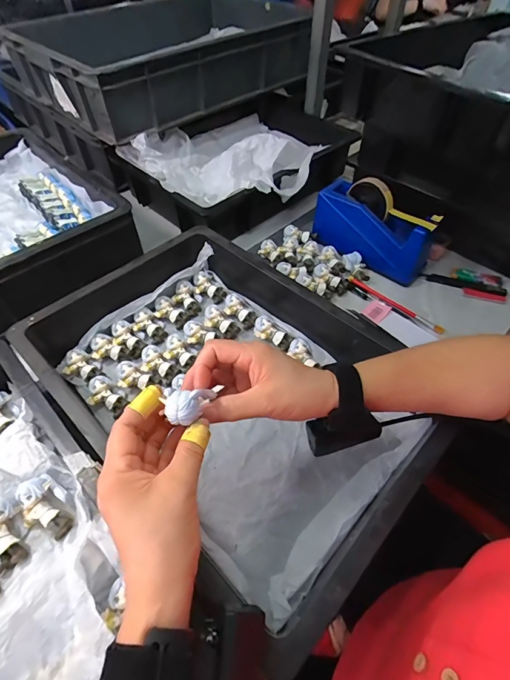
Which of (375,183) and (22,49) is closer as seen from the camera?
(375,183)

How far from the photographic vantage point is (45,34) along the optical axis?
0.77 meters

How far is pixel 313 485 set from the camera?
1.328ft

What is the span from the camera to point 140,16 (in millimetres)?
817

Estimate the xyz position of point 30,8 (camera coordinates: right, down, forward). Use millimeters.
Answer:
(-1012, -1493, 1611)

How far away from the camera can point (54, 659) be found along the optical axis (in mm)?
290

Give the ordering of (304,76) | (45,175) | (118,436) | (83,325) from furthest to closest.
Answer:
1. (304,76)
2. (45,175)
3. (83,325)
4. (118,436)

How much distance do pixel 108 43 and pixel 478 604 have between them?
3.819ft

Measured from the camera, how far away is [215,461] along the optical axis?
1.367ft

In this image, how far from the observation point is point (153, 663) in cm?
18.6

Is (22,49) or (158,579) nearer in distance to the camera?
(158,579)

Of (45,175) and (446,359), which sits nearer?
(446,359)

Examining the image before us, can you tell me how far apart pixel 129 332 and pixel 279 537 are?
338 millimetres

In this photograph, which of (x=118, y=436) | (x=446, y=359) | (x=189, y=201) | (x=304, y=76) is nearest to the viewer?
(x=118, y=436)

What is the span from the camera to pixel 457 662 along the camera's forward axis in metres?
0.23

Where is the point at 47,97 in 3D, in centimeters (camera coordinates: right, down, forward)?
(-45.1, -52.6, 77.6)

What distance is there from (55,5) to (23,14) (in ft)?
0.49

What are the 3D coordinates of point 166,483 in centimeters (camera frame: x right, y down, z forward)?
(-5.7, 9.3, 23.1)

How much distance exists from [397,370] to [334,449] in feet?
0.33

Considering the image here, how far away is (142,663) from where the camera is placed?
0.19 meters

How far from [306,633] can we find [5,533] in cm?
27.8

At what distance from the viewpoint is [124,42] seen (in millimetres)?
843

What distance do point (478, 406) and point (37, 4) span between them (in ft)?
7.74
